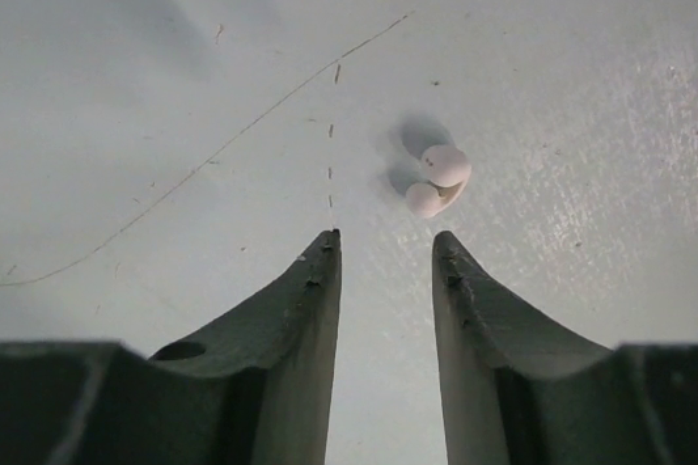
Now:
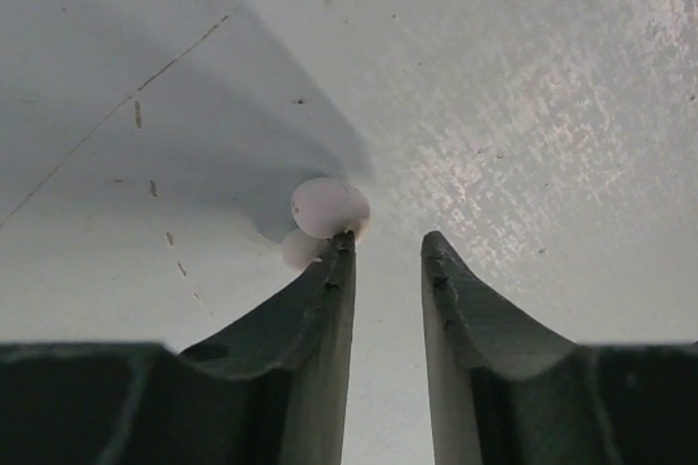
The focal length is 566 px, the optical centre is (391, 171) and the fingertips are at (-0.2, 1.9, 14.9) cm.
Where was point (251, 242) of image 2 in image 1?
[383, 188]
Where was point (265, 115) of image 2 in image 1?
[413, 89]
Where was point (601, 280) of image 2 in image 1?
[621, 285]
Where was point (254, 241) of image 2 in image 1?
[385, 188]
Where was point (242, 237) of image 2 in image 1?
[378, 183]
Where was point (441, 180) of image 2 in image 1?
[515, 164]
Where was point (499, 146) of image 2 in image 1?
[558, 144]
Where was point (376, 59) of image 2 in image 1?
[488, 61]
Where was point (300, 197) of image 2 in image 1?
[430, 155]
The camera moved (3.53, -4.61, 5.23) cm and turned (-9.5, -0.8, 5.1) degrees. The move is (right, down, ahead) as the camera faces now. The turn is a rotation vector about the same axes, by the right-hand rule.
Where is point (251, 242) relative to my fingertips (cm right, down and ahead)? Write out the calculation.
Same point in image 1: (383, 188)
Lens distortion: small
With the camera's turn undone = (383, 188) rotated by (9.5, 0.8, -5.1) degrees = (388, 94)
Parallax in y = 94 − 242 = -148 px
Pixels from centre = 94 − 171 = -77 px
Depth = (focal length × move down − pixels from centre × move ahead) ÷ parallax = (566 × (-4.61) − (-77) × 5.23) ÷ (-148) = (-2609.26 − (-402.71)) ÷ (-148) = -2206.55 ÷ (-148) = 14.9 cm
Right of the camera = (x − centre x) × depth ÷ focal length = (251 − 391) × 14.9 ÷ 566 = -3.7 cm
Down from the camera = (y − centre y) × depth ÷ focal length = (242 − 171) × 14.9 ÷ 566 = 1.9 cm
From the fingertips = (right, down, depth) − fingertips = (-3.7, 1.9, 14.9) − (-0.2, 1.9, 14.9) = (-3.5, 0.0, 0.0) cm
Would closing now pinch that exact spot? maybe
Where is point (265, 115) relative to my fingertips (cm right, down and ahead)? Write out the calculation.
Same point in image 1: (413, 89)
Lens distortion: small
With the camera's turn undone = (413, 89) rotated by (9.5, 0.8, -5.1) degrees = (410, -12)
Parallax in x = 410 − 265 = 145 px
Pixels from centre = 410 − 391 = 19 px
Depth = (focal length × move right − pixels from centre × move ahead) ÷ parallax = (566 × 3.53 − 19 × 5.23) ÷ 145 = (1997.98 − 99.37) ÷ 145 = 1898.61 ÷ 145 = 13.1 cm
Right of the camera = (x − centre x) × depth ÷ focal length = (265 − 391) × 13.1 ÷ 566 = -2.9 cm
Down from the camera = (y − centre y) × depth ÷ focal length = (115 − 171) × 13.1 ÷ 566 = -1.3 cm
From the fingertips = (right, down, depth) − fingertips = (-2.9, -1.3, 13.1) − (-0.2, 1.9, 14.9) = (-2.7, -3.2, -1.8) cm
Would closing now pinch that exact spot? no
